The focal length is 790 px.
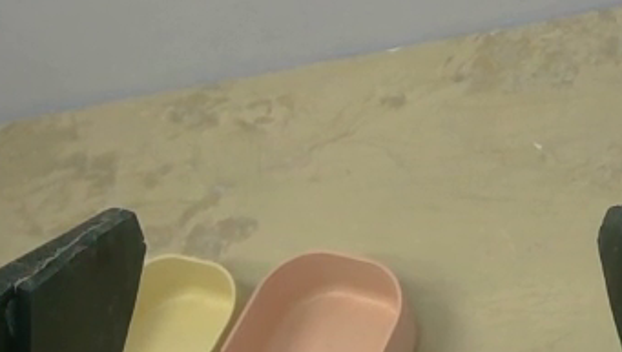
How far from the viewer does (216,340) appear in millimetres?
550

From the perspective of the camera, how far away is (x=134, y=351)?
1.884 ft

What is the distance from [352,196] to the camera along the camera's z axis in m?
0.60

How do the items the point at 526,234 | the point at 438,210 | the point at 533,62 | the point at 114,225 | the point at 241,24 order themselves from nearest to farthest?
1. the point at 114,225
2. the point at 526,234
3. the point at 438,210
4. the point at 533,62
5. the point at 241,24

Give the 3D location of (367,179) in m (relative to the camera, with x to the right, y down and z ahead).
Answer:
(0.044, 0.002, 0.602)

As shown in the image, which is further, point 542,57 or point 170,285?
point 542,57

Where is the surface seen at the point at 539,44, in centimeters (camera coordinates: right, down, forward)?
(18.7, -10.7, 62.8)

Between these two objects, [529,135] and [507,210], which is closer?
[507,210]

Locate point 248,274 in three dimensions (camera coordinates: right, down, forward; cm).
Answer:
(-4.3, 6.9, 58.5)

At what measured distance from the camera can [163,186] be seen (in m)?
0.69

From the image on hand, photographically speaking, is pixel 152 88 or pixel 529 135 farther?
pixel 152 88

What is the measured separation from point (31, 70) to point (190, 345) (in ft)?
1.24

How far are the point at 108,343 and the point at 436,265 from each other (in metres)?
0.41

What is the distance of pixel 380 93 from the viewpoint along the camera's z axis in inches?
26.04

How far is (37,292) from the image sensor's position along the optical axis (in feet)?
0.34

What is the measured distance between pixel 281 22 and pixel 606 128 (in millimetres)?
300

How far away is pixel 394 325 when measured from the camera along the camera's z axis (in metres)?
0.46

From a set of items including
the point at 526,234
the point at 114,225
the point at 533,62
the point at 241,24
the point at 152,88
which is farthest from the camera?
the point at 152,88

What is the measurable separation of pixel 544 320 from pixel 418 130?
196mm

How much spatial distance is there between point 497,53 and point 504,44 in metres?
0.01

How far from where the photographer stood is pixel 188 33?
0.73 metres

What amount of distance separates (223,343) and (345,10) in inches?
12.29

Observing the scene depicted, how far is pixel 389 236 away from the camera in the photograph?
55.8 cm
